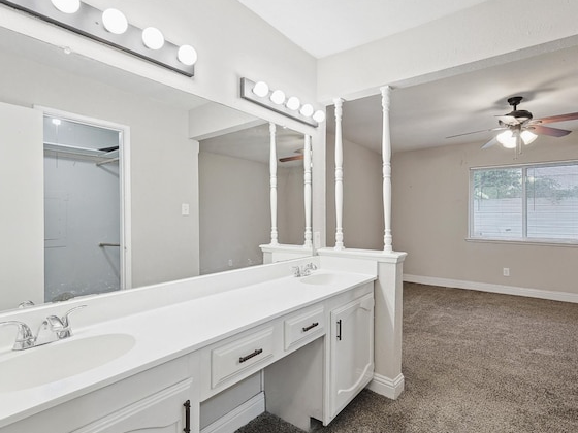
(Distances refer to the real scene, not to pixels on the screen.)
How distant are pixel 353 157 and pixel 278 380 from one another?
142 inches

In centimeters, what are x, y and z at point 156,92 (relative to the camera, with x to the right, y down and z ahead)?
(-62, -58, 154)

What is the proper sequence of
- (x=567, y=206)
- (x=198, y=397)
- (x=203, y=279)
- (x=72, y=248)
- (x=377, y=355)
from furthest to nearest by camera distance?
(x=567, y=206), (x=377, y=355), (x=203, y=279), (x=72, y=248), (x=198, y=397)

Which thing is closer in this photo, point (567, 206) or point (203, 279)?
point (203, 279)

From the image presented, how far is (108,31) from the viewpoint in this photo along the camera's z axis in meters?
1.33

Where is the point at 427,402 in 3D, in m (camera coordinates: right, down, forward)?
(0.89, 1.19, 2.00)

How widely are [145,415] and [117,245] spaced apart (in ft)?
2.37

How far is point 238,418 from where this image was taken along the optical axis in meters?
1.83

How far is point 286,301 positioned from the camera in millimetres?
1553

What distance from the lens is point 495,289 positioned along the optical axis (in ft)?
15.4

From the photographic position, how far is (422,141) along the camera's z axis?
4.78 meters

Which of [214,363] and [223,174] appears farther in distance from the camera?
[223,174]

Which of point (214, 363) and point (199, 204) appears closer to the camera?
point (214, 363)

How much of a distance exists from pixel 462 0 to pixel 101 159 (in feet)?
6.87

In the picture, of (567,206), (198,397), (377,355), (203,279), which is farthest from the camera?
(567,206)

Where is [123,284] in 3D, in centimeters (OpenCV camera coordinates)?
(-71, 29, 141)

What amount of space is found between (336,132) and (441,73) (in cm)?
81

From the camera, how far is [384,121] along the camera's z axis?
224cm

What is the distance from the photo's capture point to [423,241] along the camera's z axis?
17.6ft

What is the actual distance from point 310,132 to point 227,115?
82 centimetres

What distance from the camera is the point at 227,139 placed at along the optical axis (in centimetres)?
190

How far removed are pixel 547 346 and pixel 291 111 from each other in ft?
10.0

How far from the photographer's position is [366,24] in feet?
6.74
